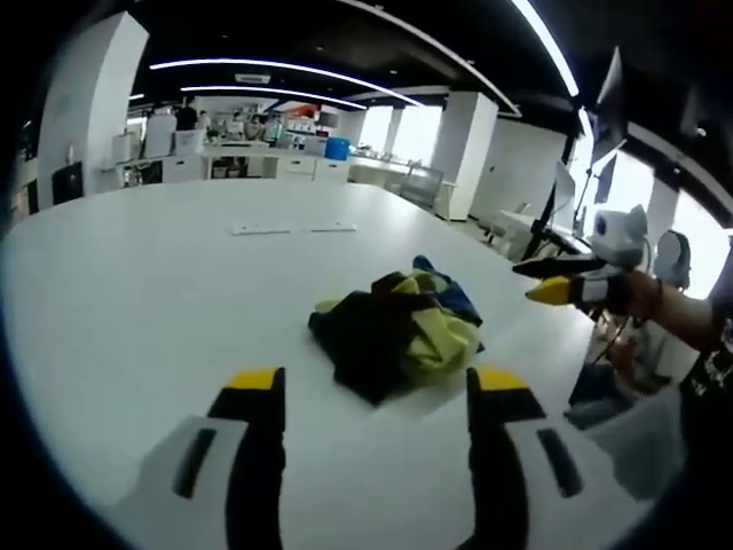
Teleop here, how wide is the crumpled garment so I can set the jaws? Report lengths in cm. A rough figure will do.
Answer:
13 cm
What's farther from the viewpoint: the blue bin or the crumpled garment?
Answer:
the blue bin
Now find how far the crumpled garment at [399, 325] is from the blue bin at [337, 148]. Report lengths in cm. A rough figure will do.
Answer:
265 cm
